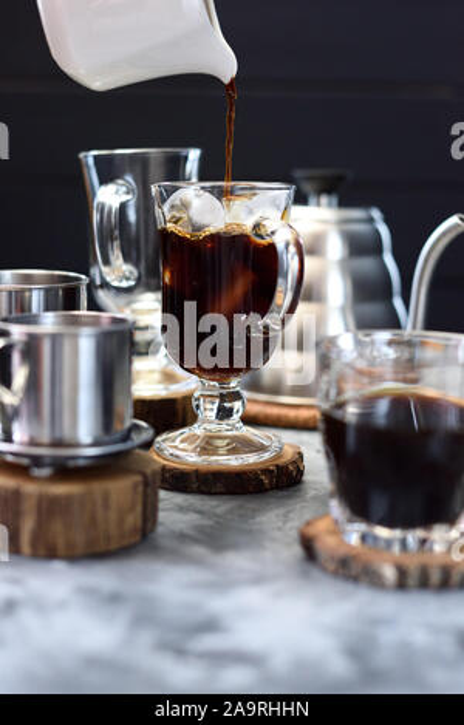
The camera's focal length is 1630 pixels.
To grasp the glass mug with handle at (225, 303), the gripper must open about 69 millimeters.
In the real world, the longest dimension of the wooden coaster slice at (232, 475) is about 76 millimeters.
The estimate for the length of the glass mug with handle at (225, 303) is 147 millimeters.
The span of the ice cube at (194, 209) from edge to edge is 32 millimeters.
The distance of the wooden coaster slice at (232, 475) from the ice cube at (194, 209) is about 141 millimeters.
